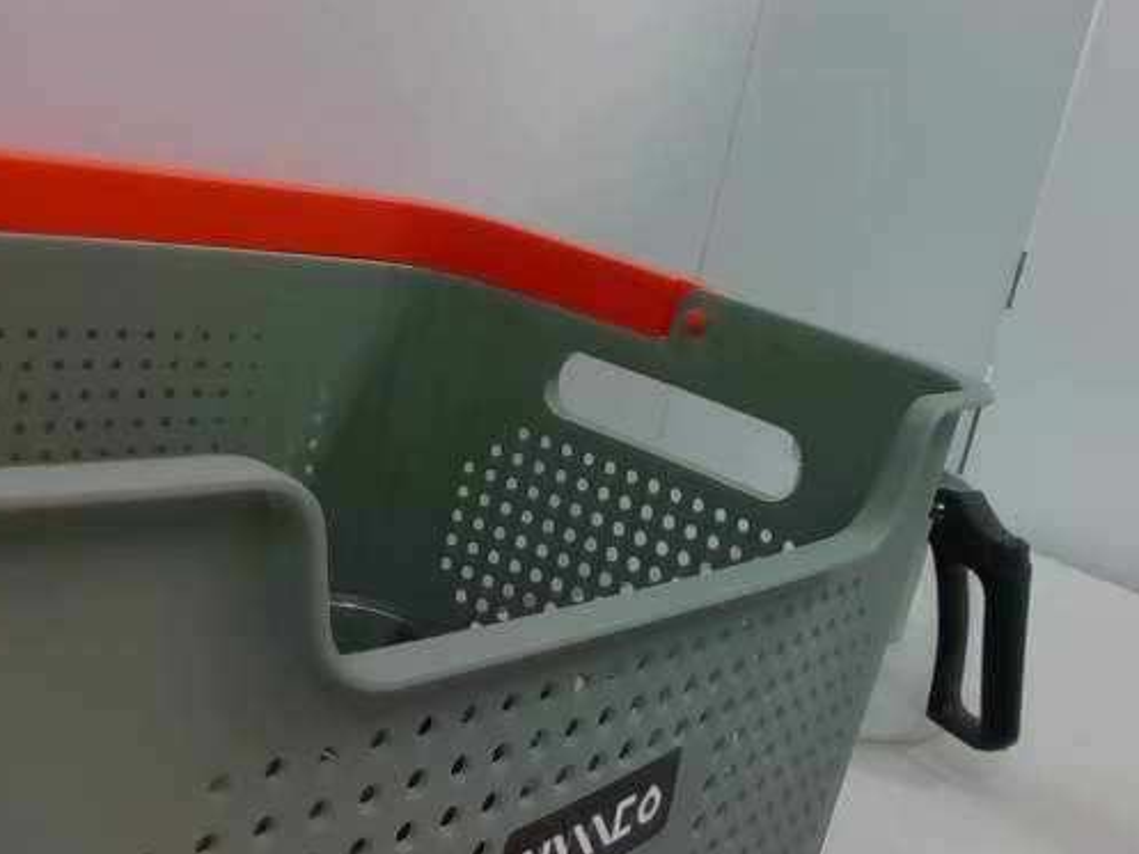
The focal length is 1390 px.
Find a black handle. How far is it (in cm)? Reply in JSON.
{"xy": [968, 536], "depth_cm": 59.4}
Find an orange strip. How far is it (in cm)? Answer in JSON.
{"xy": [26, 193], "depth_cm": 41.7}
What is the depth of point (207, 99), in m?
0.473
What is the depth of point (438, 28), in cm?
53.9
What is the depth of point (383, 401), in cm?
53.8
